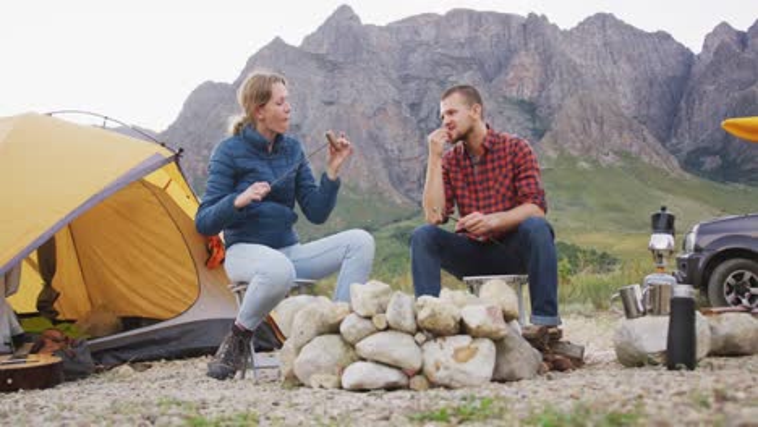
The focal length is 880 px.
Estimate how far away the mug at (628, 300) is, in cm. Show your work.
Edge pixels: (629, 284), (629, 318)
Physical span ≈ 20.9 cm
Span in pixels = 318 - 284 = 34 px
Distance from the camera = focal length * physical span / span in pixels = 880 * 20.9 / 34 = 540.9 cm
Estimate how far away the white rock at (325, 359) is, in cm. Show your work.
Edge pixels: (300, 382), (343, 340)
Physical span ≈ 31.8 cm
Span in pixels = sqrt((343 - 300)^2 + (382 - 340)^2) = 60 px
Distance from the camera = focal length * physical span / span in pixels = 880 * 31.8 / 60 = 466.4 cm
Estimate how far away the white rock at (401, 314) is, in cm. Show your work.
Edge pixels: (401, 291), (401, 331)
Physical span ≈ 20.7 cm
Span in pixels = 331 - 291 = 40 px
Distance from the camera = focal length * physical span / span in pixels = 880 * 20.7 / 40 = 455.4 cm
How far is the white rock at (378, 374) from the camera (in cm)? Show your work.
Edge pixels: (340, 377), (407, 377)
Physical span ≈ 33.6 cm
Span in pixels = 407 - 340 = 67 px
Distance from the camera = focal length * physical span / span in pixels = 880 * 33.6 / 67 = 441.3 cm
